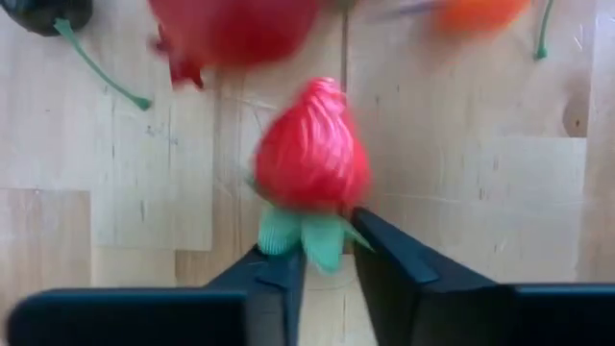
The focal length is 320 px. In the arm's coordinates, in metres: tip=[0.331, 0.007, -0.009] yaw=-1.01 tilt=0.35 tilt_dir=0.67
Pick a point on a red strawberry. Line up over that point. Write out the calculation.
Red strawberry: at (312, 174)
Where the gripper would land: (335, 225)
Gap right in the image ≈ -0.008 m
Gap up in the image ≈ 0.018 m
Image right, in the arm's axes = (cos(yaw), sin(yaw)) = (cos(-1.01), sin(-1.01)) = (0.532, -0.847)
Image up, in the arm's axes = (-sin(yaw), cos(yaw)) = (0.847, 0.532)
Move = gap right × image right + gap up × image up = -0.008 × (0.532, -0.847) + 0.018 × (0.847, 0.532) = (0.011, 0.016) m
New position = tip + move = (0.331, 0.007) + (0.011, 0.016) = (0.342, 0.023) m
Distance to move = √(0.011² + 0.016²) = 0.019 m
Lined up already (within 0.02 m)? 0.019 < 0.02, so yes
